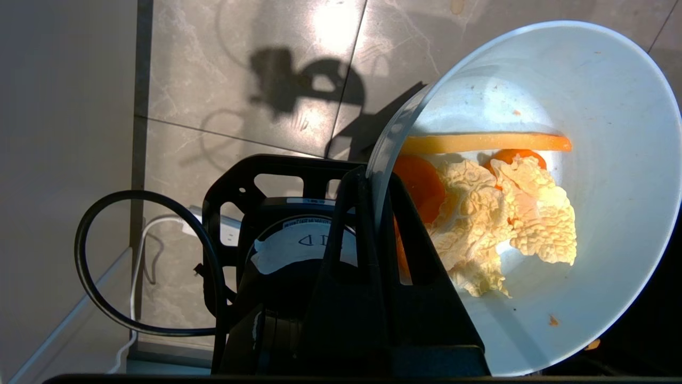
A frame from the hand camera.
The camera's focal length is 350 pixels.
Check: point (22, 63) nearer than 8 inches to camera? No
Estimate the real-world distance between point (115, 175) and point (123, 84). That's roughly 6.0 inches.
Distance from camera to point (115, 175): does it exceed 14 inches? Yes
Point (73, 127) further away than point (349, 49)? No
Point (97, 49) — depth? Around 18.1 inches.
